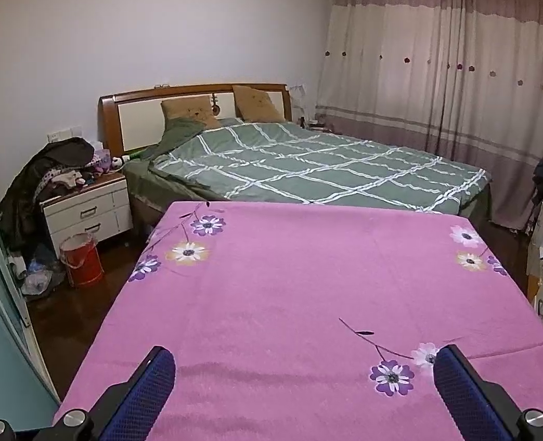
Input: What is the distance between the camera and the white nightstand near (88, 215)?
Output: 1.75 m
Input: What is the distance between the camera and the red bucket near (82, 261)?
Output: 1.60 m
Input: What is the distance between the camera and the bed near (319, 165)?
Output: 1.78 m
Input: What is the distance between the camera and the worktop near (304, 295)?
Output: 0.41 m
